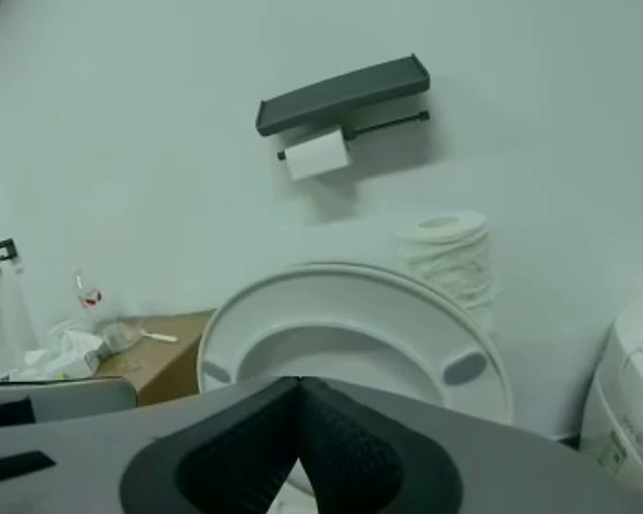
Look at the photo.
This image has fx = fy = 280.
**Question:** which one closer to camera, pixel (379,287) or pixel (329,10)?
**Answer:** pixel (379,287)

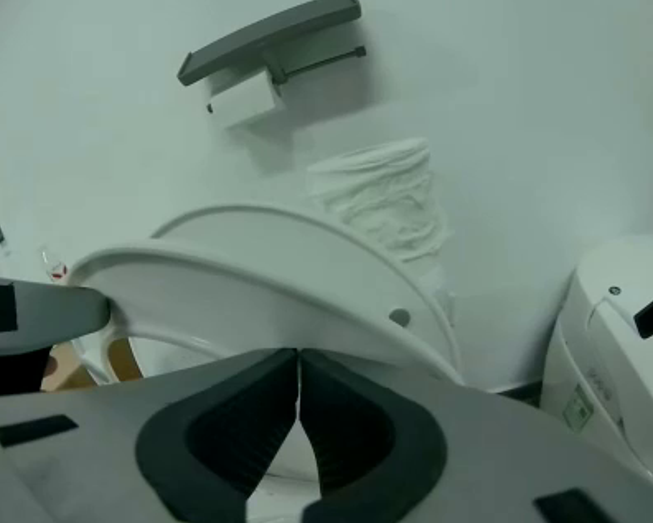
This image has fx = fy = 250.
**Question:** which one closer to camera, pixel (246,226) or pixel (380,104)?
**Answer:** pixel (246,226)

